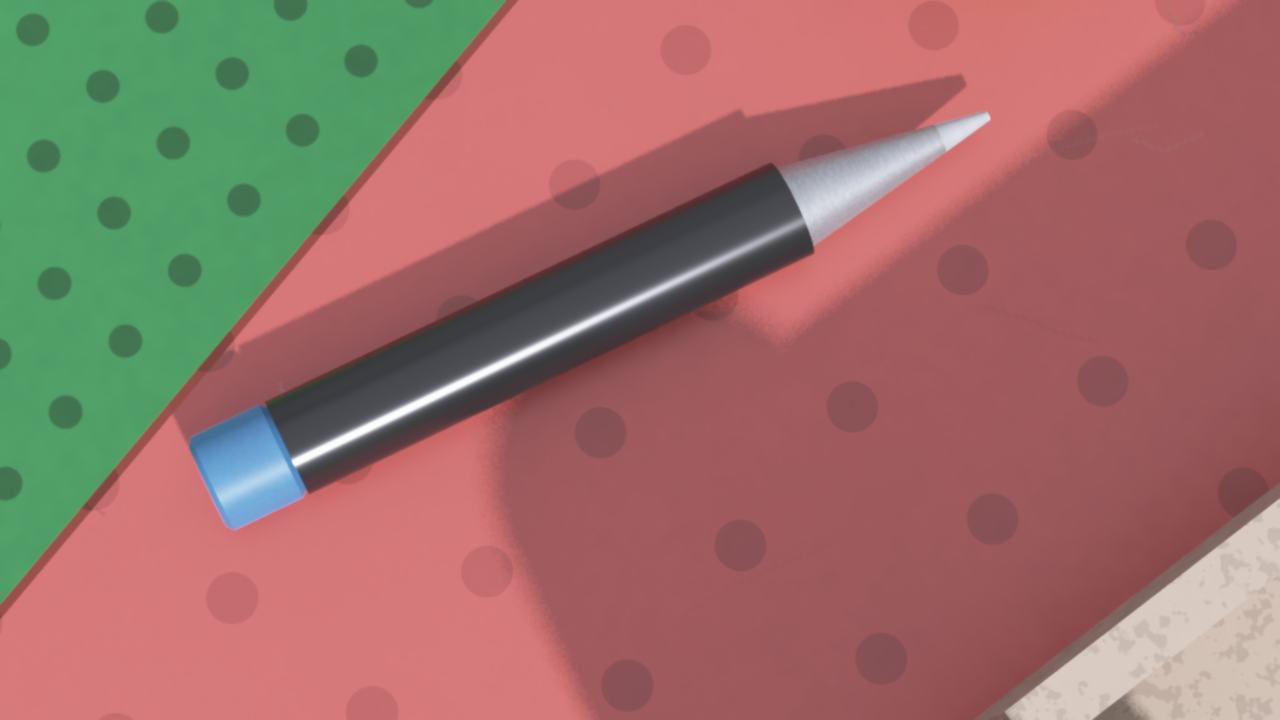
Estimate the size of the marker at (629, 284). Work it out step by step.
True span ≈ 14.3 cm
Edges: (206, 486), (987, 114)
Span in pixels = √((987 - 206)² + (486 - 114)²) = 865 px
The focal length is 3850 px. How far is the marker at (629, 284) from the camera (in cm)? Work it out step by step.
Distance from the camera = focal length × true span / span in pixels = 3850 × 14.3 / 865 = 63.6 cm
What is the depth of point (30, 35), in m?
1.357
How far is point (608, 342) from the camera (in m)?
0.632
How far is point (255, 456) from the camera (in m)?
0.623
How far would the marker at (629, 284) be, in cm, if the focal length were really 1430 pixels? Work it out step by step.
Distance from the camera = focal length × true span / span in pixels = 1430 × 14.3 / 865 = 23.6 cm
